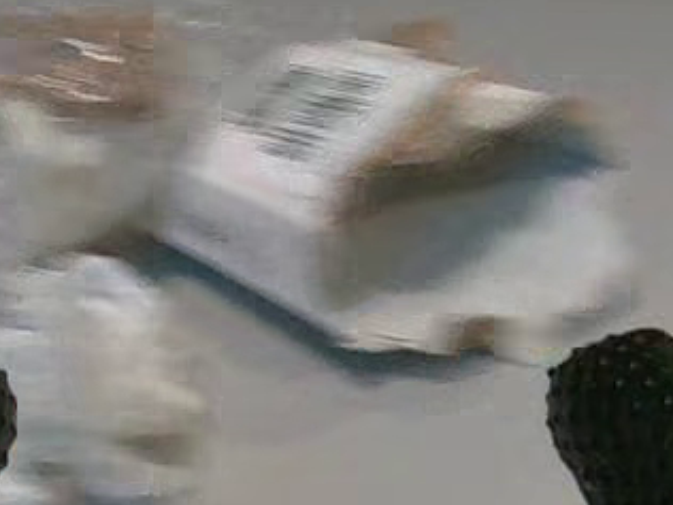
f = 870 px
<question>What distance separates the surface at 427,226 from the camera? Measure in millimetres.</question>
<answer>211</answer>
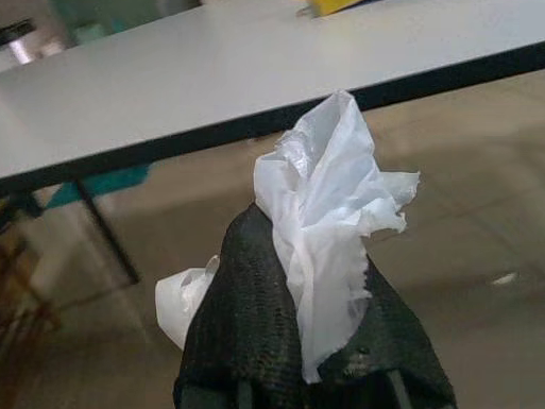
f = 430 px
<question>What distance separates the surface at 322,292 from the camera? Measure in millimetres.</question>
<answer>64</answer>
